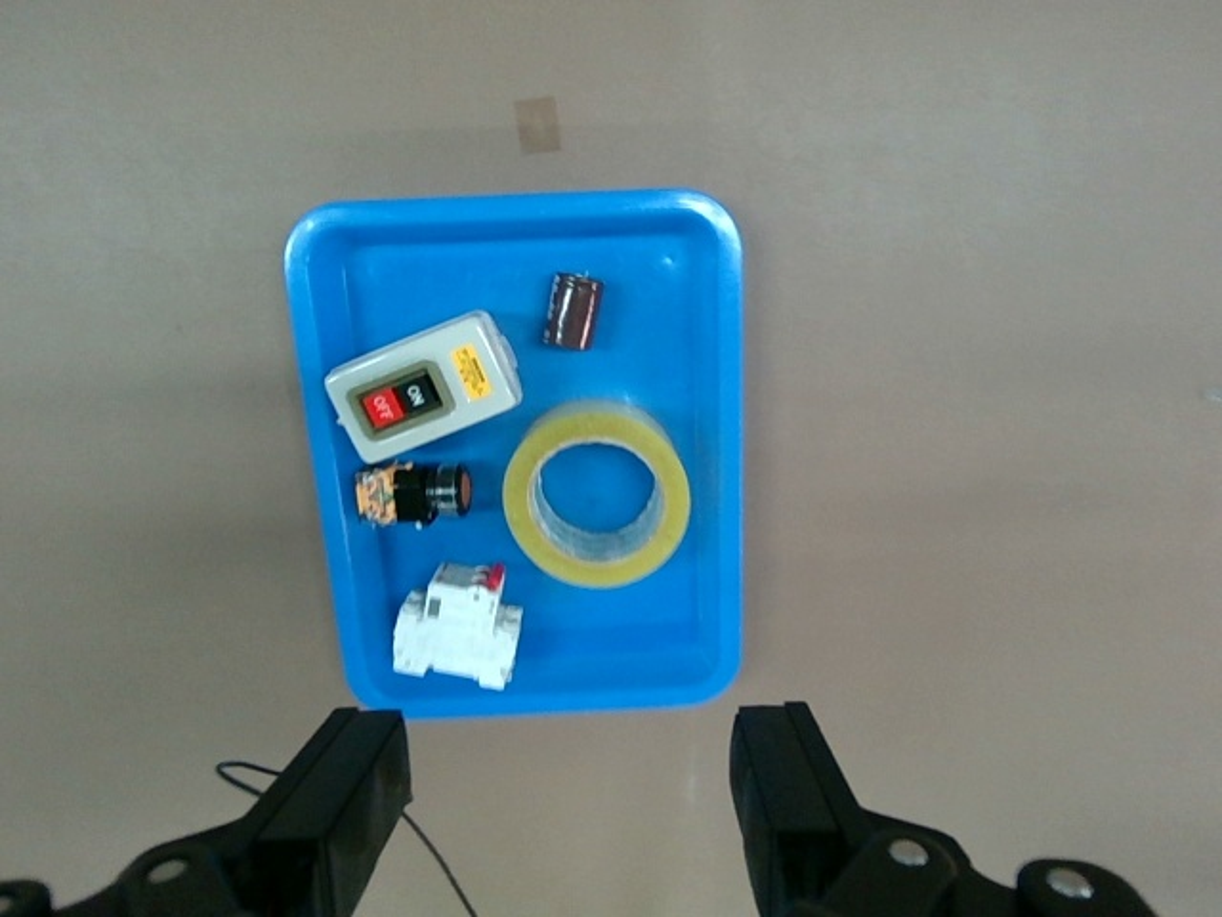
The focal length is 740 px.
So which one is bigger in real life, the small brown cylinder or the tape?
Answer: The tape.
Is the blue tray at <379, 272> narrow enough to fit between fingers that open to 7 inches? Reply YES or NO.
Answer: NO.
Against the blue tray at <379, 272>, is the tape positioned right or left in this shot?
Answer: Right.
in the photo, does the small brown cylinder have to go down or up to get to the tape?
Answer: Down.
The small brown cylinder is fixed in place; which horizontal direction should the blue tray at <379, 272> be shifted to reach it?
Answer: Right.
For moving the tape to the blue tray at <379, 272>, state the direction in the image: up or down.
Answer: Up.
